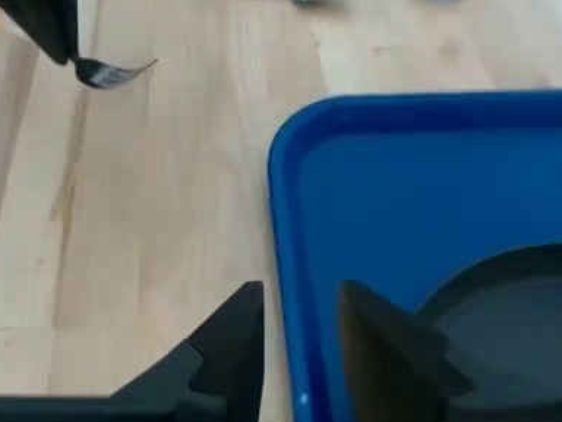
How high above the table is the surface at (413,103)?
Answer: The surface at (413,103) is 20 mm above the table.
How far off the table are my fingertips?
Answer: The fingertips are 163 mm off the table.
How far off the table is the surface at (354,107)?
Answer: The surface at (354,107) is 19 mm above the table.
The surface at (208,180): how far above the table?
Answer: Measured up from the table, the surface at (208,180) is at 0 mm.
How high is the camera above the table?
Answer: The camera is 265 mm above the table.
